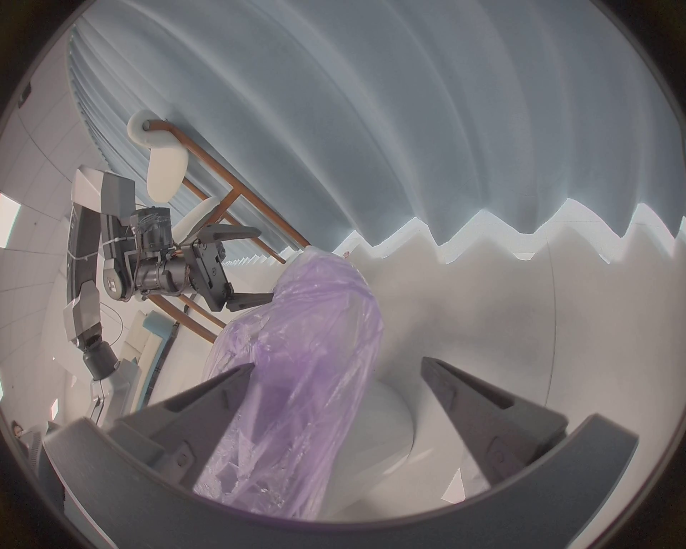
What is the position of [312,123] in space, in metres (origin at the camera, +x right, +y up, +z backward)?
(-0.060, 0.301, -0.303)

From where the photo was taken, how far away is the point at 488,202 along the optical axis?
0.979 ft

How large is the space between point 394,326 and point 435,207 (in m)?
0.24

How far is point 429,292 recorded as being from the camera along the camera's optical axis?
349mm

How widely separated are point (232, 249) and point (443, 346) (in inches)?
63.04

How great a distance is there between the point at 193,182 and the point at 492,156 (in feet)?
3.19

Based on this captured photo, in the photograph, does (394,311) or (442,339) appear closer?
(442,339)

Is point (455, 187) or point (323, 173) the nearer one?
point (455, 187)

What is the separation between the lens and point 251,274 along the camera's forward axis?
1.22 meters

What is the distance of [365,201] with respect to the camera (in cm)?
42.6

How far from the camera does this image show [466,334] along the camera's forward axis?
0.855 ft

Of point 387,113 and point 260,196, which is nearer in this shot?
point 387,113

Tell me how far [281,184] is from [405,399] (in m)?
0.58

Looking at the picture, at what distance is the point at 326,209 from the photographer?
0.56m

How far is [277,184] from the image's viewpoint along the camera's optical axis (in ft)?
1.57

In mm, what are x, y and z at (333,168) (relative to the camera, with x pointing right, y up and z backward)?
(-19, 229, -367)

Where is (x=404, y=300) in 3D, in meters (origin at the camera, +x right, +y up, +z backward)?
(0.131, -0.055, -0.377)

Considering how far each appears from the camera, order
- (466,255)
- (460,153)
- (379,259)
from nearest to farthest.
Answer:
(460,153), (466,255), (379,259)

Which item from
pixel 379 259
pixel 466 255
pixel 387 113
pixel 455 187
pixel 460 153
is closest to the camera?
pixel 387 113

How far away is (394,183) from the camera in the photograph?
0.41 metres

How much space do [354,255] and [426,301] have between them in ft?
0.98

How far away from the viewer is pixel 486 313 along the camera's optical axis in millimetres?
255

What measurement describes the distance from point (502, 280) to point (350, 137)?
0.40 meters
